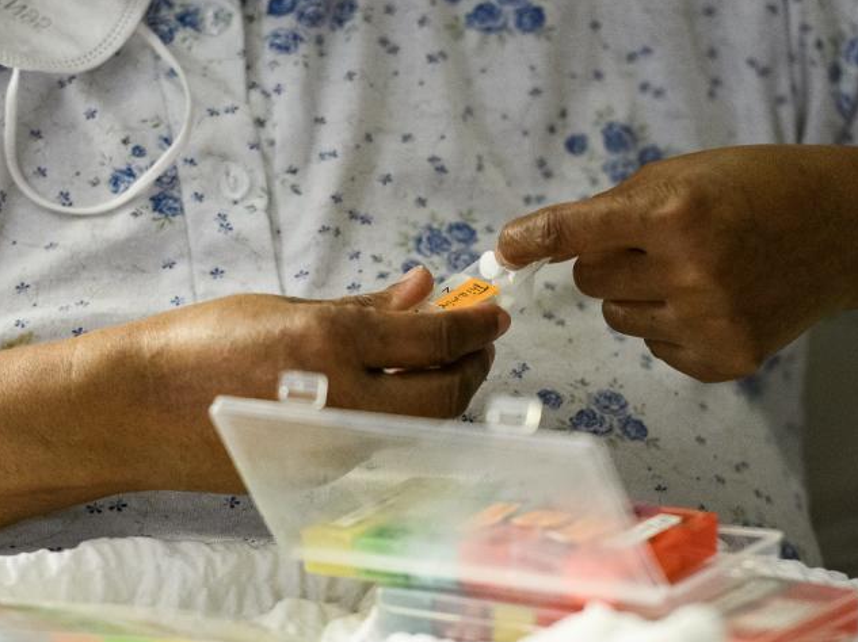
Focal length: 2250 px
Is the mask ear loop at less than 0.45 m from the camera? True or false? false
Distance from camera: which is greater, the spot at column 12, row 180 or the spot at column 145, row 386? spot at column 12, row 180
what depth is the spot at column 557, row 161 at
I need it in m. 0.888
What depth would a depth sensor at the camera report for the spot at column 549, row 568 in m? 0.607
